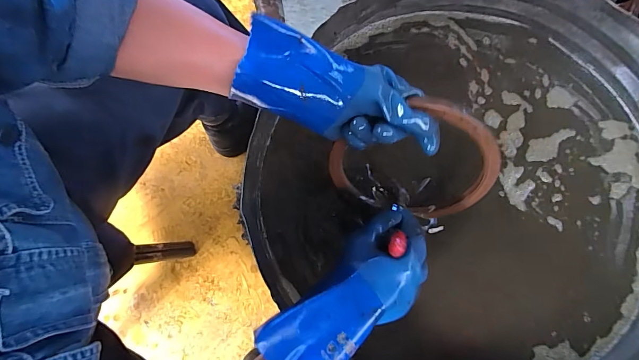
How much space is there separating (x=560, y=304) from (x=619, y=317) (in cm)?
8.1

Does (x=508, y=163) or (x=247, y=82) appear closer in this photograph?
(x=247, y=82)

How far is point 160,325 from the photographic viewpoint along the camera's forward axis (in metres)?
0.75

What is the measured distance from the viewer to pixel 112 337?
436mm

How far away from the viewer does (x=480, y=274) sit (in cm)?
49.8

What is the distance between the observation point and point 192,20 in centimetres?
32.1

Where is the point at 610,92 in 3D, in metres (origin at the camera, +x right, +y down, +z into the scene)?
(0.440, -0.133, 0.531)

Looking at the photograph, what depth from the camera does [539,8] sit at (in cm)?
50.3

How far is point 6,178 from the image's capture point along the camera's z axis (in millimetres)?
245

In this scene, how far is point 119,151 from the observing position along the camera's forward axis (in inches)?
16.65

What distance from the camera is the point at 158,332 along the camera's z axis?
75.1cm

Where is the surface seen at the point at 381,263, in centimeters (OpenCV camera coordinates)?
(6.1, 8.3, 34.8)

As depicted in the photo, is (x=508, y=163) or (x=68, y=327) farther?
(x=508, y=163)

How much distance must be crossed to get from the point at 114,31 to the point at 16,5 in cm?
7.1

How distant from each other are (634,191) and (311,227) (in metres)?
0.47

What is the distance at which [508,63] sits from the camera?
1.741 ft

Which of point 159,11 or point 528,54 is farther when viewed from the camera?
point 528,54

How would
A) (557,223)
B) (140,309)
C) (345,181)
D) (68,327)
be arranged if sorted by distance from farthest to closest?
1. (140,309)
2. (557,223)
3. (345,181)
4. (68,327)

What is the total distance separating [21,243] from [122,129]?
0.21 meters

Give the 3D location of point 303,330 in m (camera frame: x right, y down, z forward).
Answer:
(-0.014, 0.134, 0.314)

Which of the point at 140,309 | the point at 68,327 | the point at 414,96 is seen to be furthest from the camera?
the point at 140,309

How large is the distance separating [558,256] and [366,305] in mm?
333

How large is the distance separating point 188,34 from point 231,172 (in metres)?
0.51
